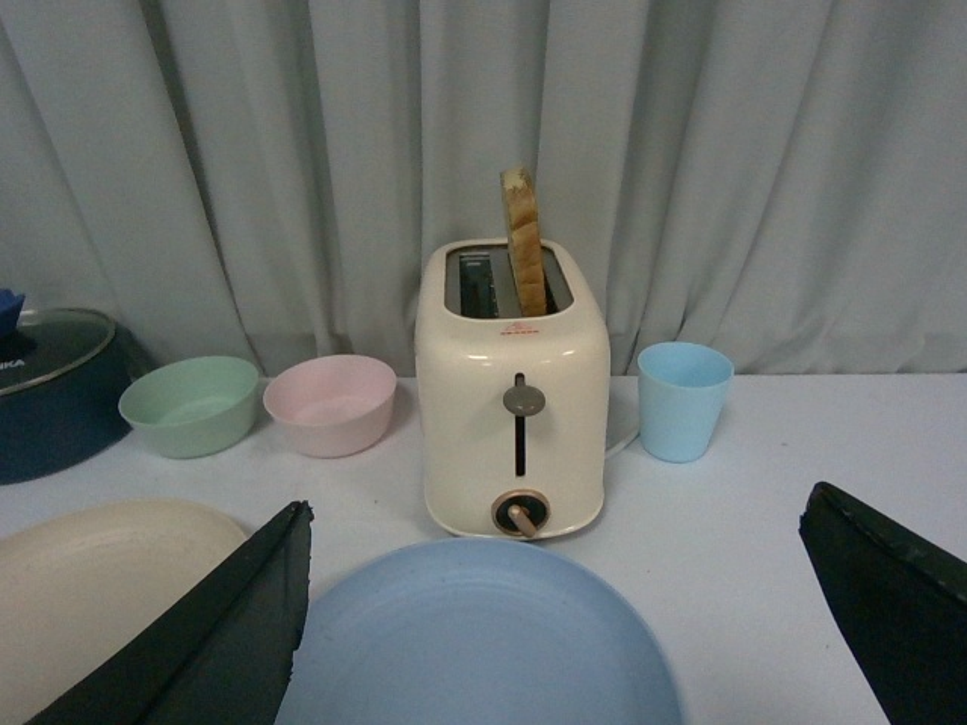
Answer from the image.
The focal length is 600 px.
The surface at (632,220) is 173 mm above the table.
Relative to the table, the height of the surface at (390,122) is 260 mm.
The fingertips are 262 mm off the table.
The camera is 333 mm above the table.
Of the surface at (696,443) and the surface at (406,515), the surface at (406,515) is lower.
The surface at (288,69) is 299 mm above the table.
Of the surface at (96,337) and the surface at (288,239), the surface at (96,337) is lower.
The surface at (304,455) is 0 mm above the table.
